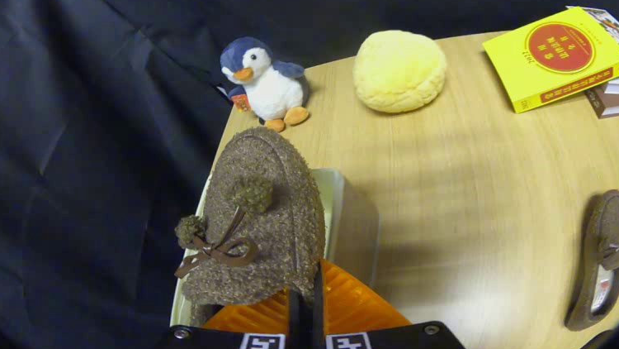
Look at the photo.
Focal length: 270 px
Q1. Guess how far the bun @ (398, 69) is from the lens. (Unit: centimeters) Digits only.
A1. 37.4

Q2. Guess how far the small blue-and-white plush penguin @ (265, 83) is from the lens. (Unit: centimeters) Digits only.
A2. 49.5

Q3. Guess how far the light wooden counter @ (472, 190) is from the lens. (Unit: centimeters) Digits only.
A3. 34.8

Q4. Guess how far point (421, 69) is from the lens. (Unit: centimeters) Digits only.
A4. 36.9

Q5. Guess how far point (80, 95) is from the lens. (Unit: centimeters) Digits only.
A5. 55.7

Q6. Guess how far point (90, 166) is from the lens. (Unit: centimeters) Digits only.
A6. 59.0

